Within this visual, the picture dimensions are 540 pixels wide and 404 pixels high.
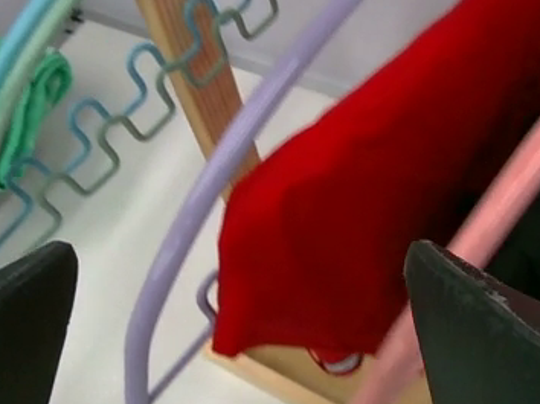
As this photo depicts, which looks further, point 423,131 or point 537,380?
point 423,131

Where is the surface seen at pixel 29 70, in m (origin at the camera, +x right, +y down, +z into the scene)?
(-0.114, -0.062, 0.276)

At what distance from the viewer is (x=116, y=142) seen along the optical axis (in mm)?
863

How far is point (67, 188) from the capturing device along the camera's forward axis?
0.834 m

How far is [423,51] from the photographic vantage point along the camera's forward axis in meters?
0.277

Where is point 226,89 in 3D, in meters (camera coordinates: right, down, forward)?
(-0.032, -0.084, 0.441)

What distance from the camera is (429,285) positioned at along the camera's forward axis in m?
0.134

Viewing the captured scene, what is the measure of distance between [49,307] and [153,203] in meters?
0.672

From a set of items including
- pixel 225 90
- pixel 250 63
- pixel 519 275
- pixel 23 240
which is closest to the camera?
pixel 519 275

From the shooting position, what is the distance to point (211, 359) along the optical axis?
65.9cm

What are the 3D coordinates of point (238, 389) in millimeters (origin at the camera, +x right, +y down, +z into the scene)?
(-33, 198, 644)

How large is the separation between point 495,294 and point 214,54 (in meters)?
0.332

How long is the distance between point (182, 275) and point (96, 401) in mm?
169

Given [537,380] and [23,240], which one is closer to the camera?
[537,380]

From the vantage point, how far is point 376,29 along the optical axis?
0.714 m

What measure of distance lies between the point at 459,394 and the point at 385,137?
0.169 metres

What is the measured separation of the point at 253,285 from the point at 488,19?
167mm

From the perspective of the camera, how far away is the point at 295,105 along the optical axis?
83.6cm

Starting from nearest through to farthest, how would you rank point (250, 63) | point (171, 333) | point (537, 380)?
point (537, 380) → point (171, 333) → point (250, 63)

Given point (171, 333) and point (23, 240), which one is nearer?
point (171, 333)

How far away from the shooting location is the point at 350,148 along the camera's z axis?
10.45 inches

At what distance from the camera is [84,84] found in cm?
94.2

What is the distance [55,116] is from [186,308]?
40.6 cm
